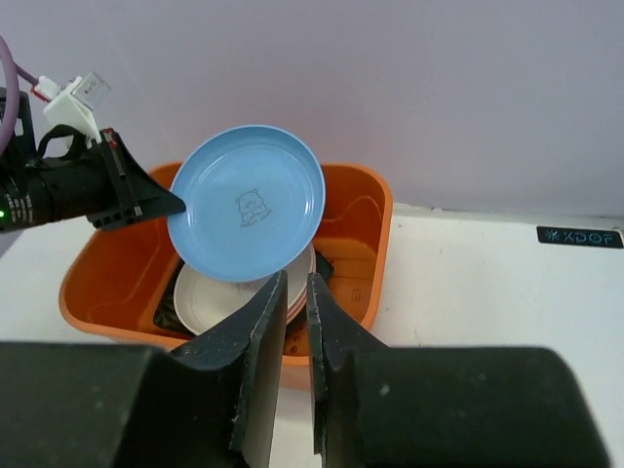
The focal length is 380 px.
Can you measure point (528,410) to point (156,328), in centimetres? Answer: It comes to 60.2 centimetres.
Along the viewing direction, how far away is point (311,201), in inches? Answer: The camera is 17.5 inches from point (311,201).
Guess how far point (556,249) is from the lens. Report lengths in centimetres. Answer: Maybe 55.6 centimetres.
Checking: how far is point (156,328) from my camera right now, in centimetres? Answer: Approximately 56.7 centimetres.
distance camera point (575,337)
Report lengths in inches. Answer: Maybe 18.7 inches.
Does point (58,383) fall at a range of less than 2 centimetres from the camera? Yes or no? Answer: No
